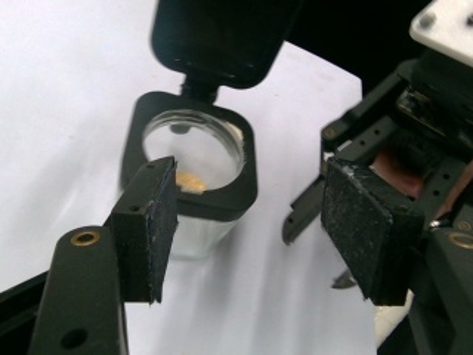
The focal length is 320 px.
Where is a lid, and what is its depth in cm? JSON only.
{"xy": [218, 37], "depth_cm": 18.1}
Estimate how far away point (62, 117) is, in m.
0.257
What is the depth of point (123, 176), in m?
0.157
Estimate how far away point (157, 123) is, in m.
0.184
